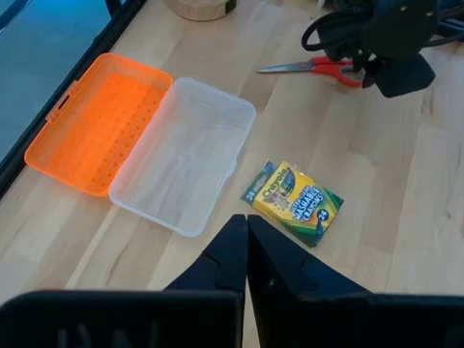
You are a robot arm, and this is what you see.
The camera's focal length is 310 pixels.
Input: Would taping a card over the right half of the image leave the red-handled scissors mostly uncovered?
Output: No
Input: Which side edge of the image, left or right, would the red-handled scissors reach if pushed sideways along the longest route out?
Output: Left
